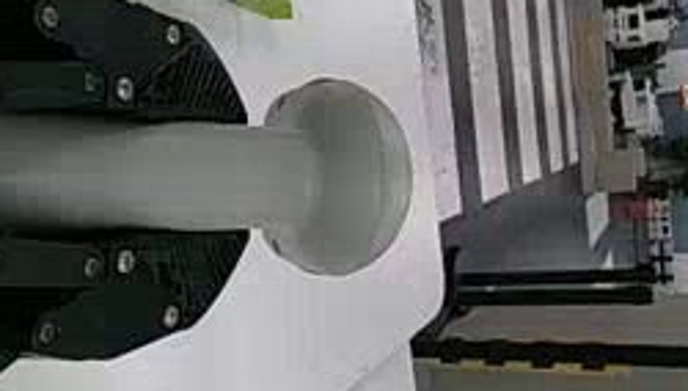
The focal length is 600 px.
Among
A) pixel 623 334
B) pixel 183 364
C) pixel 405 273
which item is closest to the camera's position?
pixel 183 364

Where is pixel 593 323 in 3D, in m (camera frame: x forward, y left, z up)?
(2.514, -1.090, -0.564)

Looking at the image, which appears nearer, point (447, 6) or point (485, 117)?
point (447, 6)

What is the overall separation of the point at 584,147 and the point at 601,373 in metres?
4.635

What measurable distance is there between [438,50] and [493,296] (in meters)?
1.187

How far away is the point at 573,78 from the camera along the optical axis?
616.4 centimetres

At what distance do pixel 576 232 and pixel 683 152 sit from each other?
28.012 feet

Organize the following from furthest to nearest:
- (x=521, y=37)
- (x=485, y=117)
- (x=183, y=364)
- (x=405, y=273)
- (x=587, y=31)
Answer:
(x=587, y=31) → (x=521, y=37) → (x=485, y=117) → (x=405, y=273) → (x=183, y=364)

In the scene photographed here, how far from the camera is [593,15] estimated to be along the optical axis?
7.041 m

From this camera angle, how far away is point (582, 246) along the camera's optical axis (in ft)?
19.449

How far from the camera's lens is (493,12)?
11.828 ft

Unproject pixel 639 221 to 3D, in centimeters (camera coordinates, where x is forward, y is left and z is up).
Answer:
(1260.0, -660.4, -59.9)

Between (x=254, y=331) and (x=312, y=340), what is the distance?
0.072 metres

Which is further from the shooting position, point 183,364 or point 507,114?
point 507,114

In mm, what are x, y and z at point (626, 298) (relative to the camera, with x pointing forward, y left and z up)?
(2043, -1013, -374)

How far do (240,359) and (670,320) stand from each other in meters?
2.477

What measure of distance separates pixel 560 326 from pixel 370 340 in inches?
86.68

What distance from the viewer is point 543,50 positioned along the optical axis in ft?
15.789

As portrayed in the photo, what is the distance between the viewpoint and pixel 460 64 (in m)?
3.022

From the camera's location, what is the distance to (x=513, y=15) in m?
4.015

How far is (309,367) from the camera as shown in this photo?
477 millimetres

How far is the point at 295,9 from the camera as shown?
0.479m
